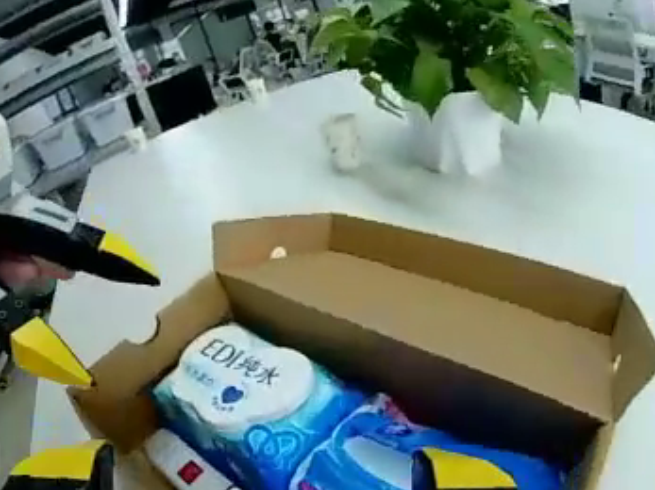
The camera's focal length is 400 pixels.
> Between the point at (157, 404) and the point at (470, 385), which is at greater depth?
point at (157, 404)
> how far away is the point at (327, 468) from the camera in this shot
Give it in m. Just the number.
0.190
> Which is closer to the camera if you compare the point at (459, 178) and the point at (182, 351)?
point at (182, 351)
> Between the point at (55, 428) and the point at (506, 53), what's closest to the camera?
point at (55, 428)
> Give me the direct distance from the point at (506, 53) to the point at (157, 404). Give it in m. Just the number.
0.541
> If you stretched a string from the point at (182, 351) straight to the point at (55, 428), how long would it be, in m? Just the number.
0.175
